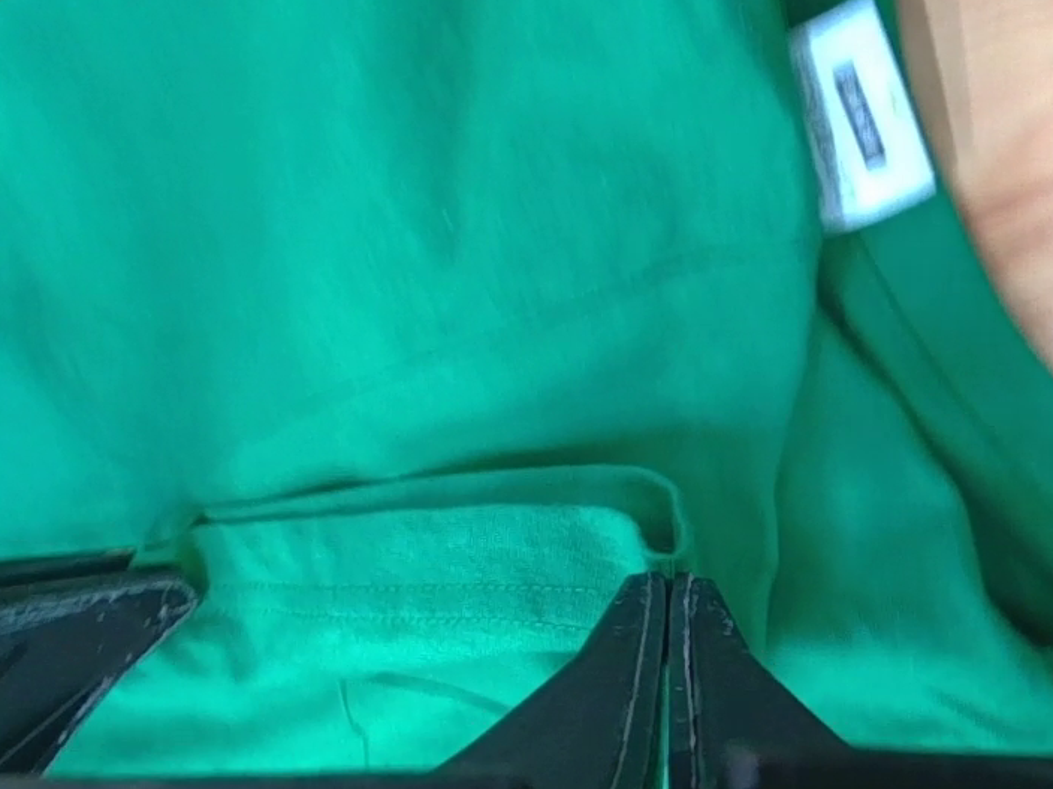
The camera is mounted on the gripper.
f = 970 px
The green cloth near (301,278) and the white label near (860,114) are 4.6 inches apart.
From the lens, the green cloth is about 7.9 inches away.
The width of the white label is 0.6 inches.
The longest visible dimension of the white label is 1.3 inches.
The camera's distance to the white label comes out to 6.1 inches.
